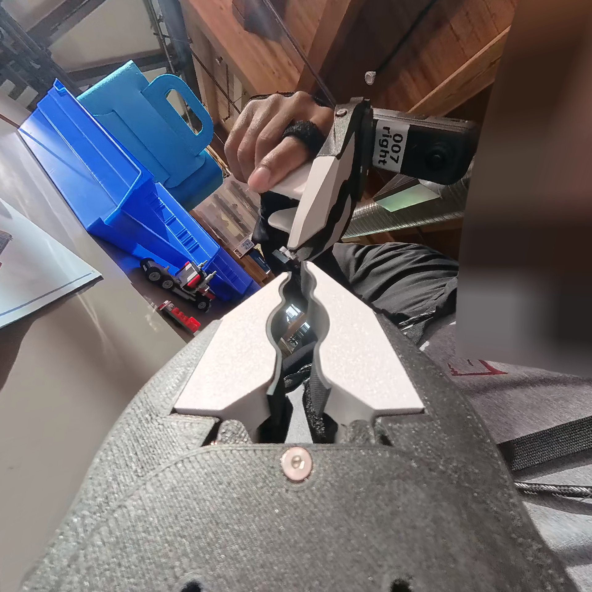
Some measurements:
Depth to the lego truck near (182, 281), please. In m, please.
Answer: 0.405 m.
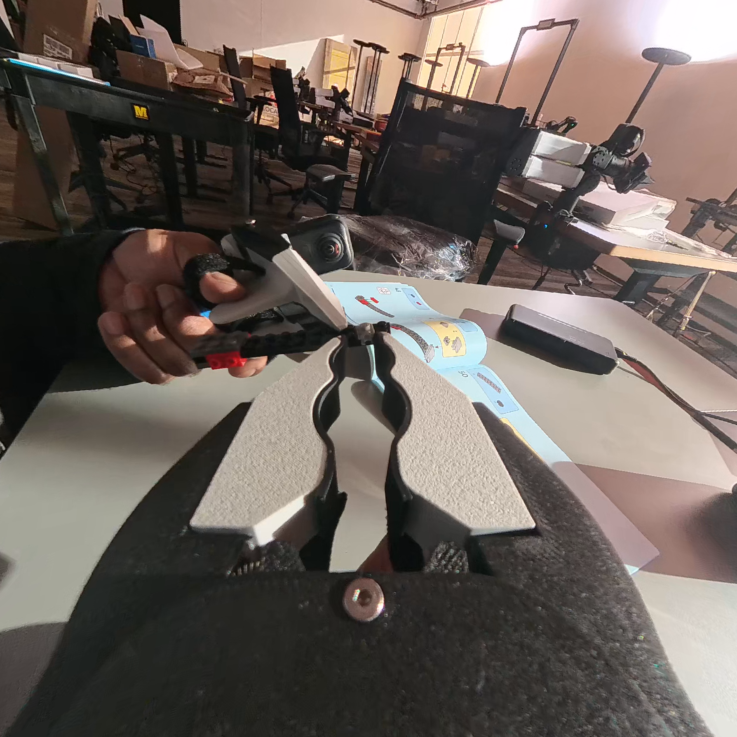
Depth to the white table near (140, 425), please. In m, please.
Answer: 0.212 m.
